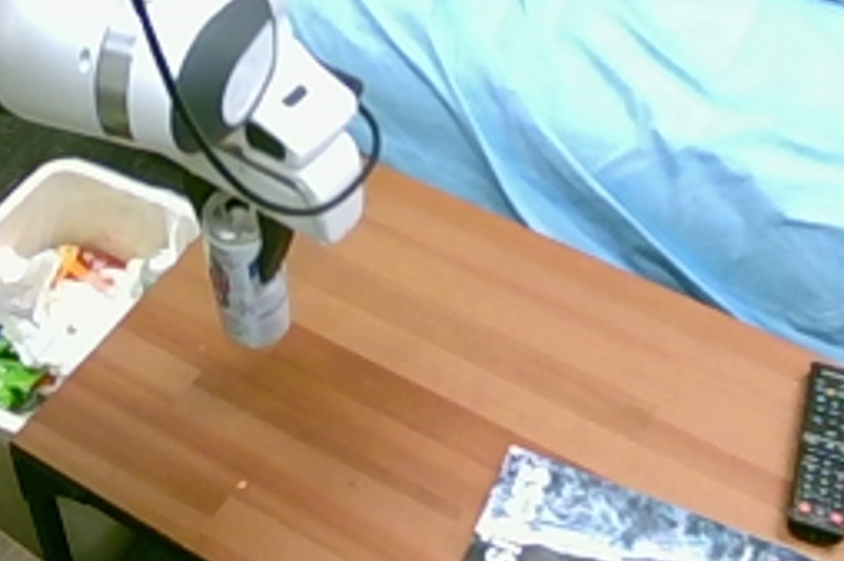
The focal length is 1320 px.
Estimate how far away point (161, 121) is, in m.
0.726
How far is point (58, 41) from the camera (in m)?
0.729
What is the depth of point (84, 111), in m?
0.742
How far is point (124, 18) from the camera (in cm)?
72.1
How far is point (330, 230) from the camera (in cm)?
87.4
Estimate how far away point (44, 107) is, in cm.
75.2
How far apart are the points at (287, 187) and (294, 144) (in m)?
0.063
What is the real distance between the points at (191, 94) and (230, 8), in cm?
5.6
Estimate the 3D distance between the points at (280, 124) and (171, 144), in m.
0.105
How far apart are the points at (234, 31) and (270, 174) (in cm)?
17.7
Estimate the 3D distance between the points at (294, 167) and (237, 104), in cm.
10.9
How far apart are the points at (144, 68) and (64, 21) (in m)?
0.055
